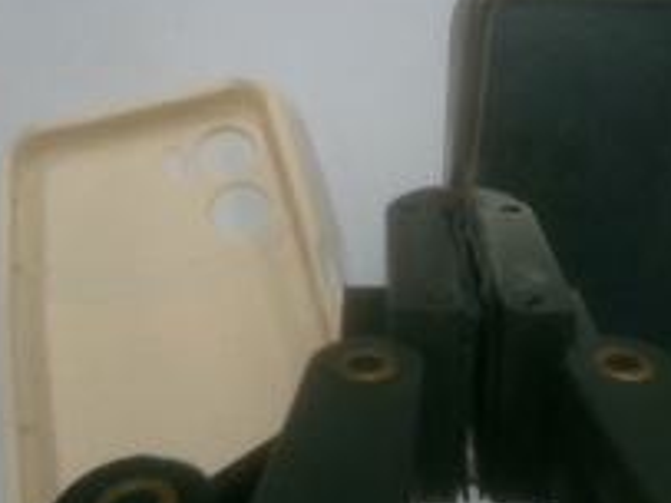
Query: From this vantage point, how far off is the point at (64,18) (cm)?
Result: 24.5
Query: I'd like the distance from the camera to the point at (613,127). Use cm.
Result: 12.9
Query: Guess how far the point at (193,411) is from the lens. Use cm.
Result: 18.3
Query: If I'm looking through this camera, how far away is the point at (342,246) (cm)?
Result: 20.3
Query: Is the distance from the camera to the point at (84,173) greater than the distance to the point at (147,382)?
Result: yes
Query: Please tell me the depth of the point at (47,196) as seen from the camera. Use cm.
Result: 21.3
